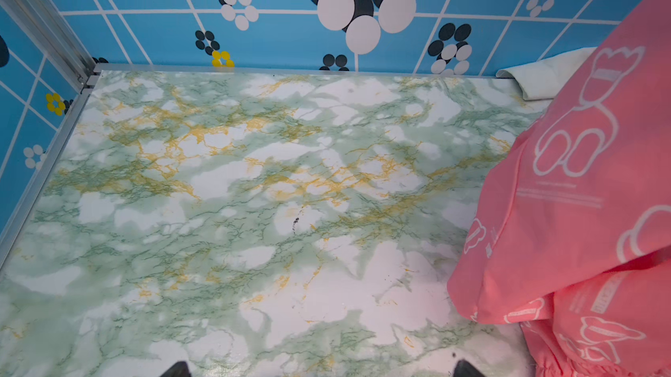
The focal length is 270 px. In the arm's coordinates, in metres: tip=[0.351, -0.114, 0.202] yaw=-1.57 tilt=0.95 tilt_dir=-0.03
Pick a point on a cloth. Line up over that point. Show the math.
Cloth: pixel (572, 264)
Going straight down, the gripper lands at: (306, 373)
Error right in the image ≈ 0.150 m
Error up in the image ≈ 0.051 m
Image right, in the arm's axes = (cos(yaw), sin(yaw)) = (cos(-1.57), sin(-1.57)) = (0.001, -1.000)
Image up, in the arm's axes = (-sin(yaw), cos(yaw)) = (1.000, 0.001)
Move = error right × image right + error up × image up = 0.150 × (0.001, -1.000) + 0.051 × (1.000, 0.001) = (0.051, -0.150) m
Goal = tip + move = (0.351, -0.114) + (0.051, -0.150) = (0.402, -0.264) m
Length of the move = √(0.051² + (-0.150)²) = 0.158 m
Lined up to begin with (within 0.02 m)? 0.158 ≥ 0.02, so no
